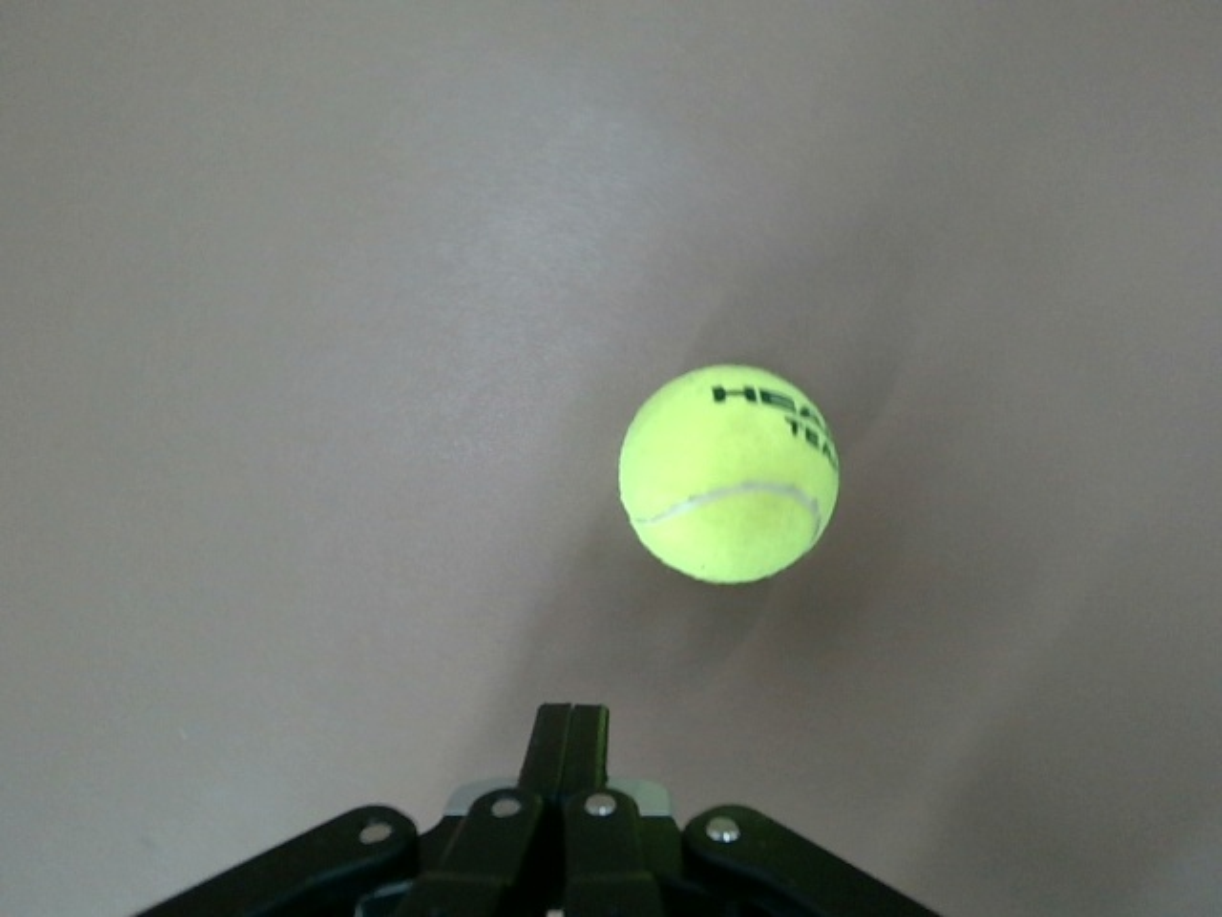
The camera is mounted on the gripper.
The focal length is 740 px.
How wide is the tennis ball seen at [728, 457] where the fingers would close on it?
65 millimeters.
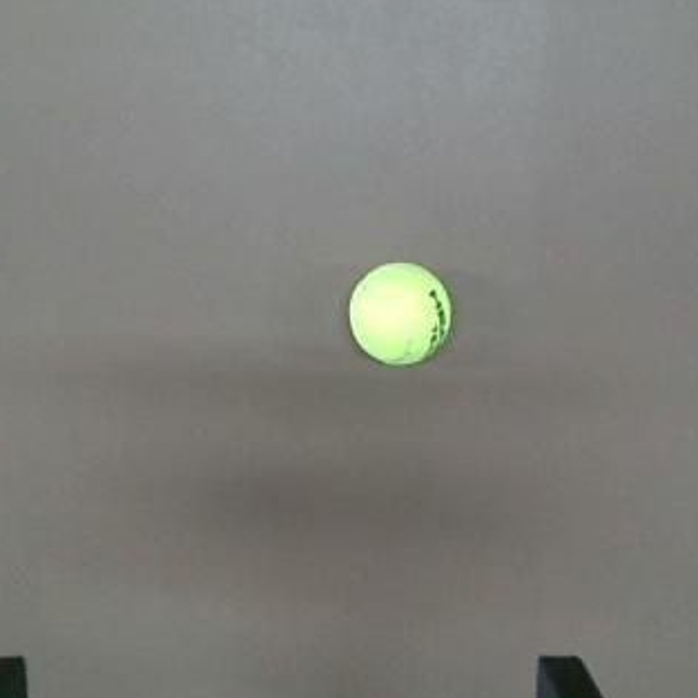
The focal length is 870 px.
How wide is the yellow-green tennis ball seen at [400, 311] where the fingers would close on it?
64 millimeters.
